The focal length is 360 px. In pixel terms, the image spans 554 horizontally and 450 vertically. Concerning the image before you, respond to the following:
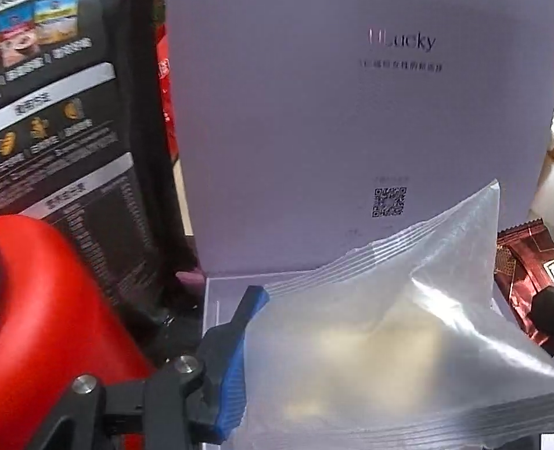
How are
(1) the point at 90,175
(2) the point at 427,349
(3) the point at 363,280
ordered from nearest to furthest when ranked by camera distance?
(2) the point at 427,349
(3) the point at 363,280
(1) the point at 90,175

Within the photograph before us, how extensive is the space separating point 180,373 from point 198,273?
17.3cm

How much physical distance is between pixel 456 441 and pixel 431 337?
2.5cm

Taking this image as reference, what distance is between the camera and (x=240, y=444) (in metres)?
0.186

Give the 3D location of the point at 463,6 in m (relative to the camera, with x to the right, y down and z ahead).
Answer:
(0.087, -0.107, 0.132)

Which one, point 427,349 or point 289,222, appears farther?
point 289,222

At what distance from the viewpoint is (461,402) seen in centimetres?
6.2

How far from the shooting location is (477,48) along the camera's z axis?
14.4cm

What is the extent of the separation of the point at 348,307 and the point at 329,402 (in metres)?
0.026

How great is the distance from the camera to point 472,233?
0.079m

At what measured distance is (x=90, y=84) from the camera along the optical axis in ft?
0.469

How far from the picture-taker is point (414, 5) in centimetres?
13.4

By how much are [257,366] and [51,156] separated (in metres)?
0.133

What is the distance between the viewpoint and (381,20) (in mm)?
139

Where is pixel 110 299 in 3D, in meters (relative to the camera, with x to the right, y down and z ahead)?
(-0.101, 0.045, 0.196)

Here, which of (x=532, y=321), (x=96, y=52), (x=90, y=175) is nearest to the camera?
(x=532, y=321)

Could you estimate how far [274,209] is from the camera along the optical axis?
0.628 feet

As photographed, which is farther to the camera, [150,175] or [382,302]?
[150,175]

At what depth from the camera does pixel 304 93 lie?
6.22 inches

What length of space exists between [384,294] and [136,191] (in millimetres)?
152

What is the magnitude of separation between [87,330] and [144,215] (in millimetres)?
102

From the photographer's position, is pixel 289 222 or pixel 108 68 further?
pixel 289 222

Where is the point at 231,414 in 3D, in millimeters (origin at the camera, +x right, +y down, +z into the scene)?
(-12, 44, 75)
